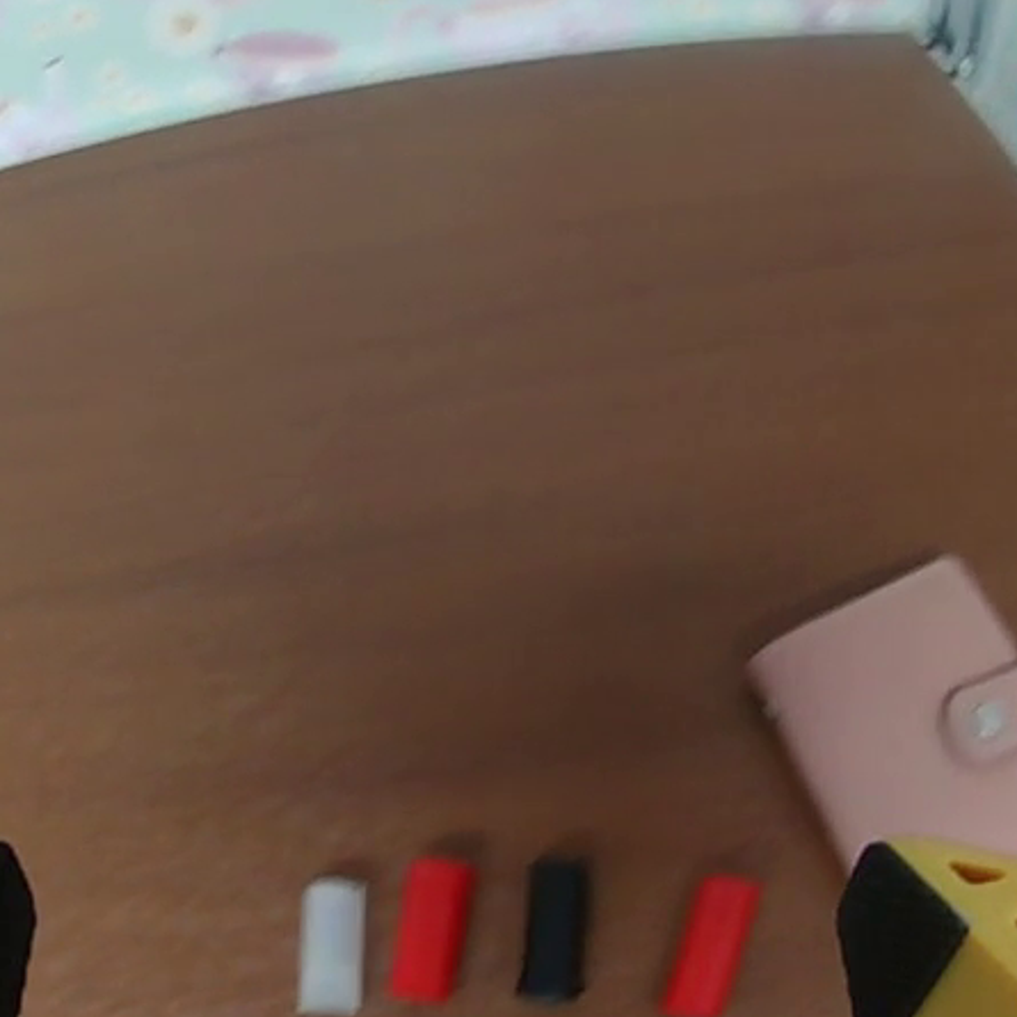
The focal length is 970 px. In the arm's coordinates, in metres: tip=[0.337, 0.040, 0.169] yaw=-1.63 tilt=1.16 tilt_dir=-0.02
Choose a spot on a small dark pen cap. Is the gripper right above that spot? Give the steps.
Small dark pen cap: pixel (551, 977)
Going straight down, the gripper lands at: (532, 990)
Error right in the image ~ 0.005 m
Error up in the image ~ 0.003 m
Image right, in the arm's axes = (cos(yaw), sin(yaw)) = (cos(-1.63), sin(-1.63)) = (-0.059, -0.998)
Image up, in the arm's axes = (-sin(yaw), cos(yaw)) = (0.998, -0.059)
Move = error right * image right + error up * image up = 0.005 * (-0.059, -0.998) + 0.003 * (0.998, -0.059) = (0.003, -0.005) m
Target = tip + move = (0.337, 0.040) + (0.003, -0.005) = (0.340, 0.035) m
Distance to move = sqrt(0.003**2 + (-0.005)**2) = 0.006 m
Lined up (within 0.02 m)? 0.006 < 0.02, so yes
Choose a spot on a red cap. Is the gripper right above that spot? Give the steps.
Red cap: pixel (723, 910)
Going straight down, the gripper lands at: (532, 990)
Error right in the image ~ 0.049 m
Error up in the image ~ 0.017 m
Image right, in the arm's axes = (cos(yaw), sin(yaw)) = (cos(-1.63), sin(-1.63)) = (-0.059, -0.998)
Image up, in the arm's axes = (-sin(yaw), cos(yaw)) = (0.998, -0.059)
Move = error right * image right + error up * image up = 0.049 * (-0.059, -0.998) + 0.017 * (0.998, -0.059) = (0.014, -0.050) m
Target = tip + move = (0.337, 0.040) + (0.014, -0.050) = (0.351, -0.010) m
Distance to move = sqrt(0.014**2 + (-0.050)**2) = 0.052 m
Lined up (within 0.02 m)? 0.052 >= 0.02, so no
